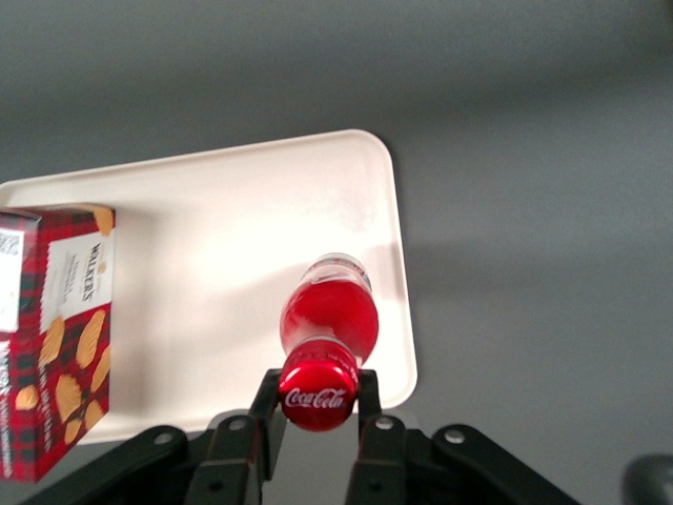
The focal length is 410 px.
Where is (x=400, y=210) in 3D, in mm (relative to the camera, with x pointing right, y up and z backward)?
(54, 38, -370)

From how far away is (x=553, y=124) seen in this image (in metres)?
0.356

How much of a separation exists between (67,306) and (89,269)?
35 mm

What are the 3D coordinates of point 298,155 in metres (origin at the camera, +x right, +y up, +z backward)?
(-0.039, 0.087, -0.362)

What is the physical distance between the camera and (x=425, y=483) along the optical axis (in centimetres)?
9.7

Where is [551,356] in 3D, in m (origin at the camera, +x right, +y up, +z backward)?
(0.203, -0.100, -0.390)

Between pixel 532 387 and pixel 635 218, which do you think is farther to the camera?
pixel 532 387

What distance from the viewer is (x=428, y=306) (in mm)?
384

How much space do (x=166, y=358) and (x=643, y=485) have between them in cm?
49.7

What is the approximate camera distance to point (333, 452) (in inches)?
16.14

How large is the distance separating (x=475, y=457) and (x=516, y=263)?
1.030ft

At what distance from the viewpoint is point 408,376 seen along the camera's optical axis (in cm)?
39.0

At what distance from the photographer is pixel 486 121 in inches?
14.05

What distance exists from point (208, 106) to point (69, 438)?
0.311 m

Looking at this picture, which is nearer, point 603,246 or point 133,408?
point 603,246

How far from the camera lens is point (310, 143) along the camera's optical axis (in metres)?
0.360

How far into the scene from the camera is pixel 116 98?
357 mm

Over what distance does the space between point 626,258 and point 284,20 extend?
37.6cm

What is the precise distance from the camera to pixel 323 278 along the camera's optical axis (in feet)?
0.641

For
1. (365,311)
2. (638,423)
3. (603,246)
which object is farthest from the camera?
(638,423)

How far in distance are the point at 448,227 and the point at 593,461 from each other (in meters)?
0.285

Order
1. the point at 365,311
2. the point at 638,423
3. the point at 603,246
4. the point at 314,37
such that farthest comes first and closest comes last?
1. the point at 638,423
2. the point at 603,246
3. the point at 314,37
4. the point at 365,311

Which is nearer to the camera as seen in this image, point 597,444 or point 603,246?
point 603,246
